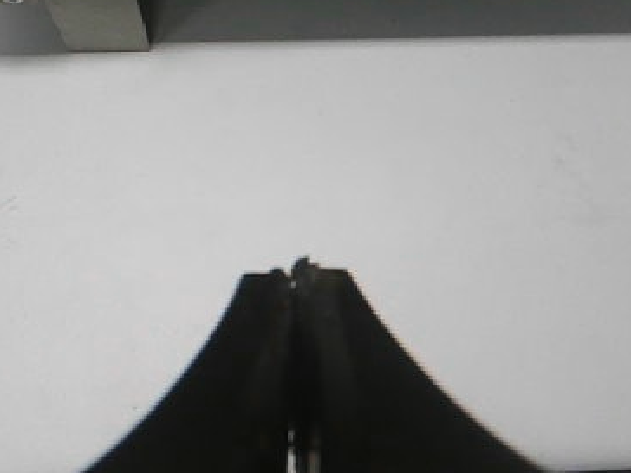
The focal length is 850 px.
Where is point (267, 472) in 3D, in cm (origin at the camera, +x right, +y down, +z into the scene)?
(-0.5, 2.3, 8.8)

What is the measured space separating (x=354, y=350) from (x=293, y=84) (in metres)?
0.256

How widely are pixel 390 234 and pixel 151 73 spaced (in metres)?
0.116

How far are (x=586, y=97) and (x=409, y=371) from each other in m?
0.285

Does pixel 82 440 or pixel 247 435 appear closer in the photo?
pixel 247 435

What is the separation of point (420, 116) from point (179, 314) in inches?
4.85

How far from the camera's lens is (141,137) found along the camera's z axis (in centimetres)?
33.4

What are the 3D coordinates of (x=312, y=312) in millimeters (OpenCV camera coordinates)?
(0, 10, 110)

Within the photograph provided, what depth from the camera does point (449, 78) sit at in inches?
13.69

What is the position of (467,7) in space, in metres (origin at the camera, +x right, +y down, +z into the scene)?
(0.065, -0.097, 0.356)

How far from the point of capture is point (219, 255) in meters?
0.325

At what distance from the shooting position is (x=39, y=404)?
309 mm

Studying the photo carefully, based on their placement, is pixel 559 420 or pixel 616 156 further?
pixel 616 156

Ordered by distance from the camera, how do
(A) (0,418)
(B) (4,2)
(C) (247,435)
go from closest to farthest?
(C) (247,435) → (B) (4,2) → (A) (0,418)

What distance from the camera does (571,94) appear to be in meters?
0.350

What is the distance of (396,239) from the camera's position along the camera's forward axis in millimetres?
331

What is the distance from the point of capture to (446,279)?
12.95 inches

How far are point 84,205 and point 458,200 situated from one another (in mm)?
146

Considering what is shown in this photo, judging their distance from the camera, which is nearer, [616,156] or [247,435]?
[247,435]

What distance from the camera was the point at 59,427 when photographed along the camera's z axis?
30.8 cm

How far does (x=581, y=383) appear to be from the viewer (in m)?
0.324

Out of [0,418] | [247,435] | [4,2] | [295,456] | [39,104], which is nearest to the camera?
[247,435]

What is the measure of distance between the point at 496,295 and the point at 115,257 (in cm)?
14.5
